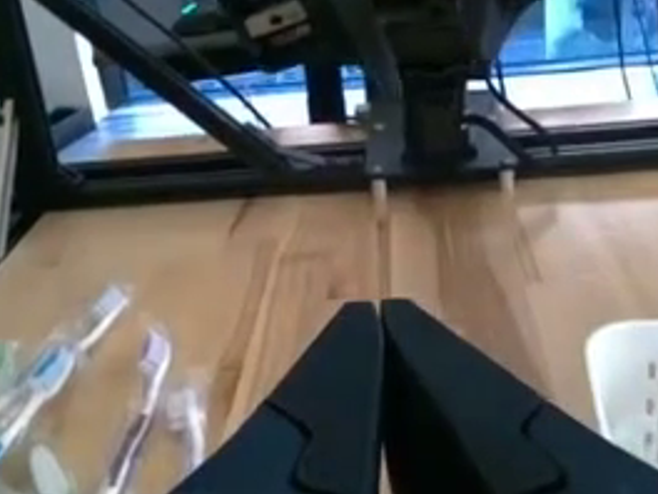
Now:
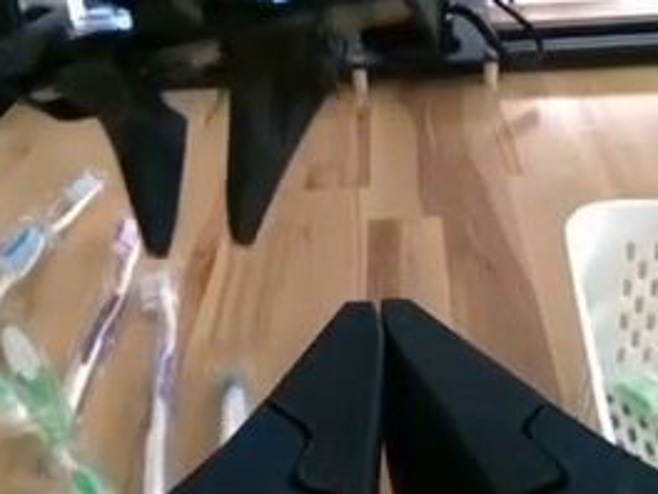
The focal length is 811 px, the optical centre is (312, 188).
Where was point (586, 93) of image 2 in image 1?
[602, 198]
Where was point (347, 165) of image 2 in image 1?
[369, 276]
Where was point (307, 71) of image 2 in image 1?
moved
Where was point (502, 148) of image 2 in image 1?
[521, 255]
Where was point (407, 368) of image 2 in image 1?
on the gripper
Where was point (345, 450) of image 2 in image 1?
on the gripper
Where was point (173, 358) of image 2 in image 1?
hidden
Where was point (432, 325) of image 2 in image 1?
on the gripper
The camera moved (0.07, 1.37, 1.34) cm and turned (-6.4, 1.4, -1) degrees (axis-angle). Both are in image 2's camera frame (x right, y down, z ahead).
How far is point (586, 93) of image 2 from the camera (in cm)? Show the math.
Match in image 1: (602, 198)
Lens distortion: small
Without the rotation = (602, 198) rotated by (6.4, -1.4, 1) degrees = (582, 112)
Shift in y = 112 − 93 = 19 px
Pixels from centre = 112 − 188 = -76 px
Depth = (focal length × move down − pixels from centre × move ahead) / shift = (811 × 1.37 − (-76) × 1.34) / 19 = (1111.07 − (-101.84)) / 19 = 1212.91 / 19 = 63.8 cm
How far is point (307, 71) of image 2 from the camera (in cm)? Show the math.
Match in image 1: it moved, so can't triangulate
Estimated depth ≈ 30.8 cm
